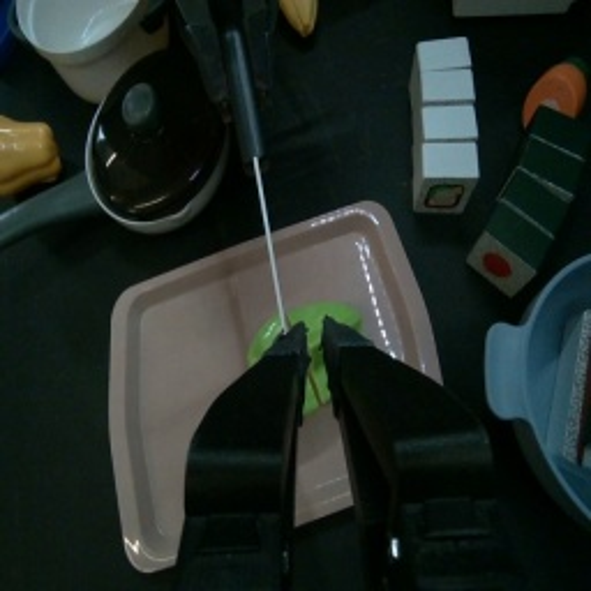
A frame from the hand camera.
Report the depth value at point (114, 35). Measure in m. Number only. 0.280
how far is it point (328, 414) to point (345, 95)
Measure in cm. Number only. 20.3
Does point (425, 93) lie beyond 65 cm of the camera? Nope
